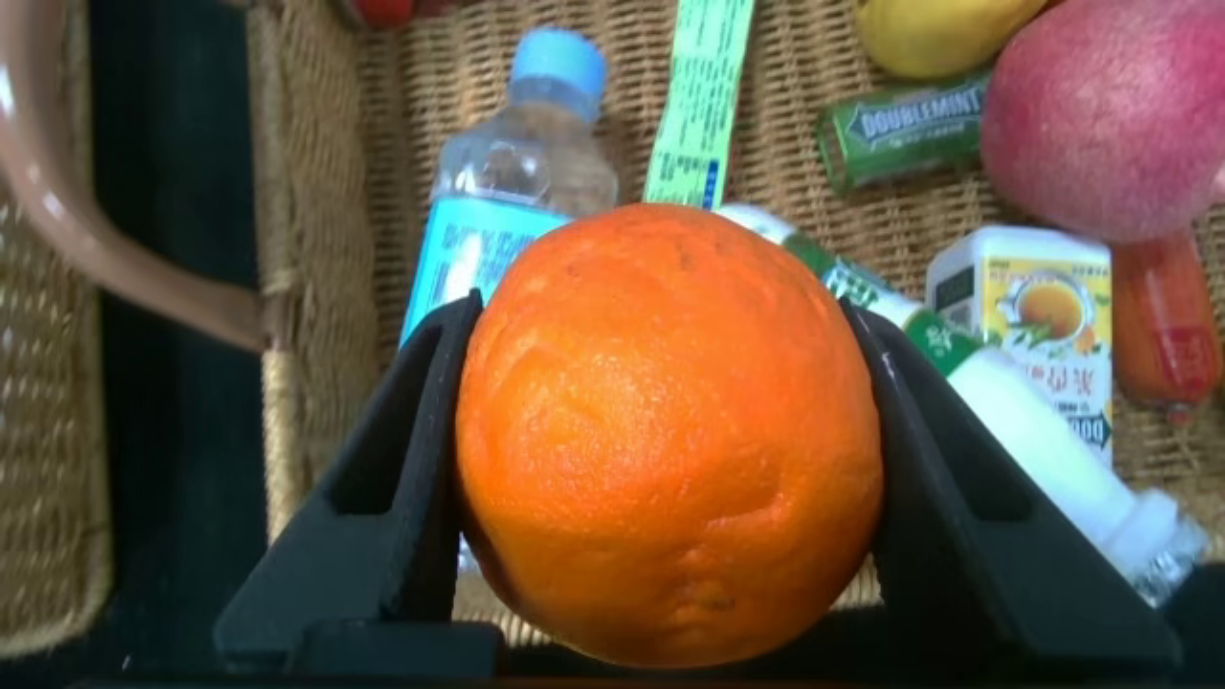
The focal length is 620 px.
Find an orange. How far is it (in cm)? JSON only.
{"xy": [670, 431], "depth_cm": 8.0}
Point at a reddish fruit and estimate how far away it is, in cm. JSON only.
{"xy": [1103, 133], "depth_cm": 16.4}
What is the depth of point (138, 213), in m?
0.25
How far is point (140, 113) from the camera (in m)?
0.26
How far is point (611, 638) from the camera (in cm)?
8.8
